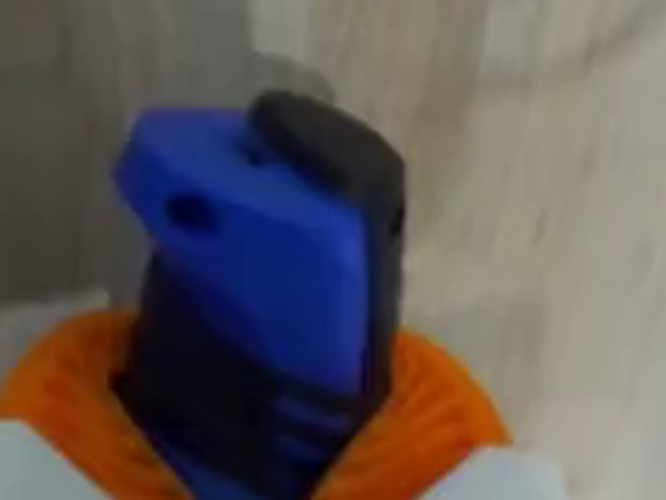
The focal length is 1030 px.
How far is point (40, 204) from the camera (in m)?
0.200
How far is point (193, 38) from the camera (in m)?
0.190
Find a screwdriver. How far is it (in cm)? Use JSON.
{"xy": [258, 286], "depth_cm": 16.3}
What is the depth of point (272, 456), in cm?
17.0
